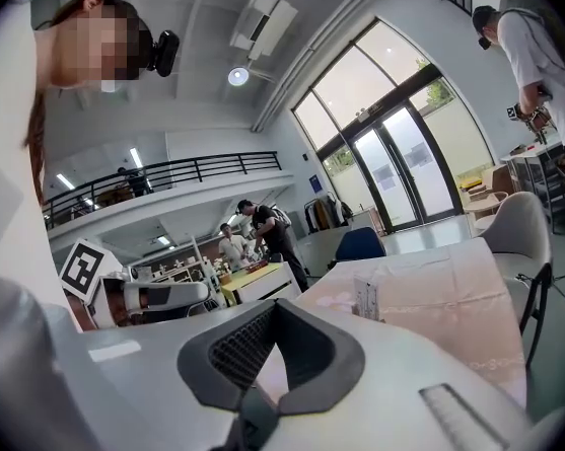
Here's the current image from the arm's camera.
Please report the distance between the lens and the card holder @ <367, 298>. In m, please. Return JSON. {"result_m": 0.29}
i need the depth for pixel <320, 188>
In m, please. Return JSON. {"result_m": 4.12}
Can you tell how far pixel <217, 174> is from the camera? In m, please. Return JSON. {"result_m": 3.77}
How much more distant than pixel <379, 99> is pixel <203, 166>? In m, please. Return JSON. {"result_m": 1.25}
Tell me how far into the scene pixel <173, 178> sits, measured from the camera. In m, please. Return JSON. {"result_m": 3.29}
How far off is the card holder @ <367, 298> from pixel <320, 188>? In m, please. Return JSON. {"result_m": 4.10}
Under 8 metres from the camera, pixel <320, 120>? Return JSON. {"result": true}
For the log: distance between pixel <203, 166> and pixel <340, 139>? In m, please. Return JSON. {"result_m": 3.64}
